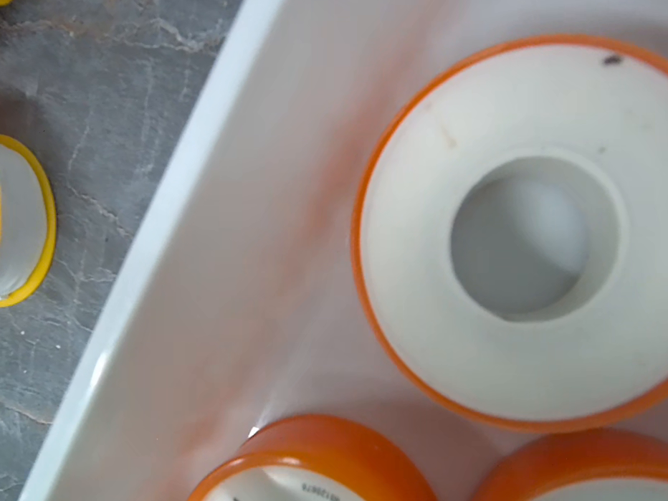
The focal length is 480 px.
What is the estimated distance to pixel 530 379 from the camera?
97 millimetres

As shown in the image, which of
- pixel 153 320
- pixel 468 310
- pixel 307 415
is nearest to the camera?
pixel 153 320

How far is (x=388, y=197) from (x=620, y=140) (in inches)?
1.68

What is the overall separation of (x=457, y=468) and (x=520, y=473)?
0.064ft

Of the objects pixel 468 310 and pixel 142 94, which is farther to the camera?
pixel 142 94

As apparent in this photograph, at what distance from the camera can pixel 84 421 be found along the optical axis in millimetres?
78

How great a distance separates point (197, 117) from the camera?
0.074 metres

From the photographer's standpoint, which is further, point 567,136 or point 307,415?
point 307,415

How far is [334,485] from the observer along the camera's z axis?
0.106 metres

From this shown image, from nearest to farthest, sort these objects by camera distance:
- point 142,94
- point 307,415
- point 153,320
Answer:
point 153,320, point 307,415, point 142,94

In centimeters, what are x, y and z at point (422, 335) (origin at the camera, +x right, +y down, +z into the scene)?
(1.8, 1.7, 10.2)

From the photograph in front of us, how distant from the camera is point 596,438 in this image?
10.7cm

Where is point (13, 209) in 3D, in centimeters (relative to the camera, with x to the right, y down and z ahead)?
(-10.0, -1.1, 14.4)

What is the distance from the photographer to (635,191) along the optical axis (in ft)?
0.311

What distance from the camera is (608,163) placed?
0.315 feet

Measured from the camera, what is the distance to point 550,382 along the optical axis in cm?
9.6

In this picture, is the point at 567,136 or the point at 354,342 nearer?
the point at 567,136

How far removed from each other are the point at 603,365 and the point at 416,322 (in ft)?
0.116

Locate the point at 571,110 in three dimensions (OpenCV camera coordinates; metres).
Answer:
(0.044, -0.024, 0.098)

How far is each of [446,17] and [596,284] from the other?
0.220 ft

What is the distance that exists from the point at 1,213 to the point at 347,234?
10.5 centimetres

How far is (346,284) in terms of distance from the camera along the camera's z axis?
5.17 inches
